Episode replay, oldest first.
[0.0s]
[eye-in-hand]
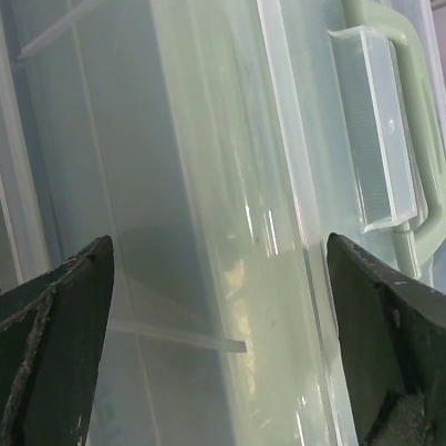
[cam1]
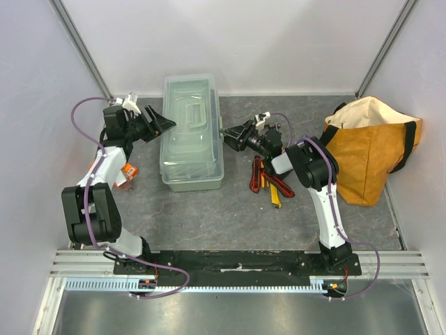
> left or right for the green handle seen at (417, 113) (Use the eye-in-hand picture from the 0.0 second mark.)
right
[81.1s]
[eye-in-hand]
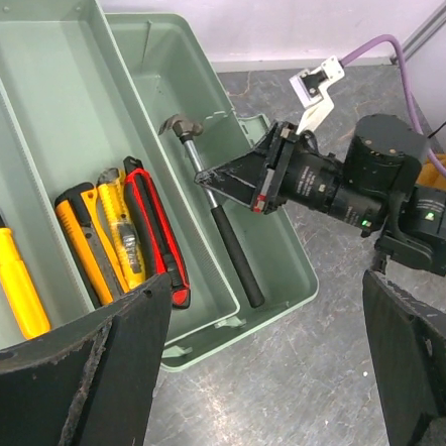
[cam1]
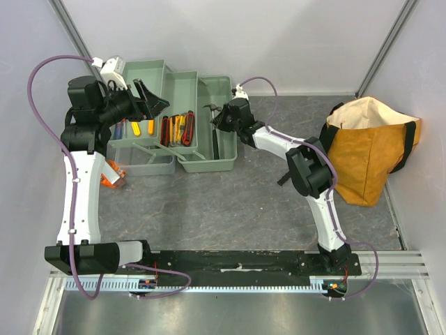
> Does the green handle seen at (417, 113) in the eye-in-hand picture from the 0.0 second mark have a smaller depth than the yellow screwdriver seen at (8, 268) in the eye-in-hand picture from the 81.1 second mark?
yes
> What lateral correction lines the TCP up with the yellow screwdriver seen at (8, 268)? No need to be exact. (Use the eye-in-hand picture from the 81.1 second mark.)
17 cm left
